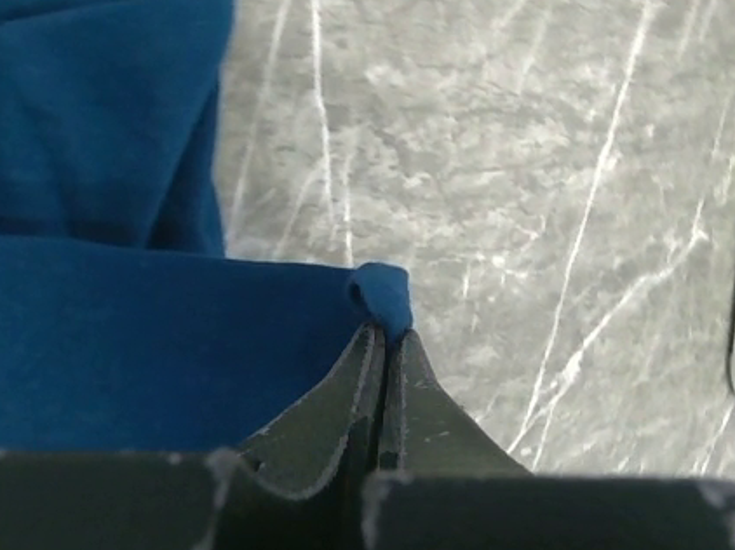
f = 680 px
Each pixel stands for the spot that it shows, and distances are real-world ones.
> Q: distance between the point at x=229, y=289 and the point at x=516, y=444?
Approximately 230 mm.
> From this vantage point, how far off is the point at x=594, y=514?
Roughly 32 mm.
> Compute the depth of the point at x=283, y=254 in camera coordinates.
About 264 mm.
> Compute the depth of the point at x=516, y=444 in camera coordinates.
The point at x=516, y=444 sits about 371 mm away.
